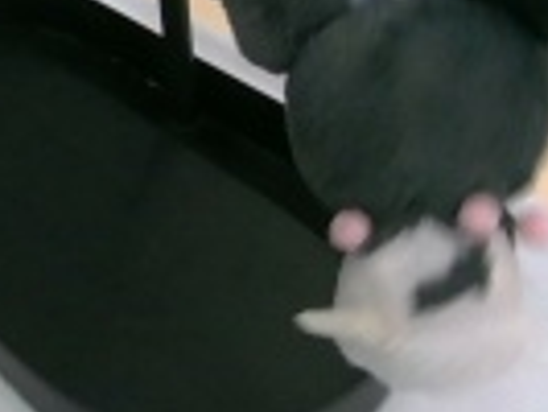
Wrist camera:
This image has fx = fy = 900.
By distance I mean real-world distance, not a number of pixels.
Question: How far would I have to move to get from point (72, 191) to point (512, 88) in a straight line? No need to be exact. Answer in a sentence.
Answer: Point (512, 88) lies at a distance from point (72, 191) of about 0.21 metres.

Question: From where the camera stands, is point (179, 105) or the plush toy near (422, 142) closer? Answer in a sentence.
Answer: Weighing point (179, 105) against the plush toy near (422, 142) for camera distance, the nearer is the plush toy near (422, 142).

Question: In this picture, how far from the camera is point (72, 191)? No need to be exact. Tell me briefly.
Answer: The photo places point (72, 191) at a depth of 0.37 metres.

Question: nearer the camera? point (430, 43) or point (545, 199)
Tell me briefly.
Answer: Depth-wise, of point (430, 43) and point (545, 199), the nearer is point (430, 43).

Question: What depth does the camera see point (512, 88) at? No need to be exact. Tell me briefly.
Answer: The scene depth at point (512, 88) is 0.22 metres.

